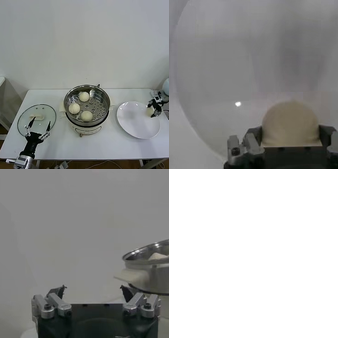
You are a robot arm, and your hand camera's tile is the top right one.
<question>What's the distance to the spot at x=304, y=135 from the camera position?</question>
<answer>Approximately 0.205 meters</answer>
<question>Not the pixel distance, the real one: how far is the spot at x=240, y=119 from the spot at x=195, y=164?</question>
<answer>Approximately 0.079 meters</answer>
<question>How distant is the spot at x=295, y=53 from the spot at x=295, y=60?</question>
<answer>Approximately 0.007 meters</answer>
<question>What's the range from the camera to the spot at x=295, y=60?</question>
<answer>Approximately 0.200 meters</answer>
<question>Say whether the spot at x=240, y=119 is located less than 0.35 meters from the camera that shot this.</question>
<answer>Yes</answer>
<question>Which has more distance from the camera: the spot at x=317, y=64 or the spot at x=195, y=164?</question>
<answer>The spot at x=195, y=164</answer>
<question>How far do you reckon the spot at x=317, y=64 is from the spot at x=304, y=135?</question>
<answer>Approximately 0.081 meters</answer>
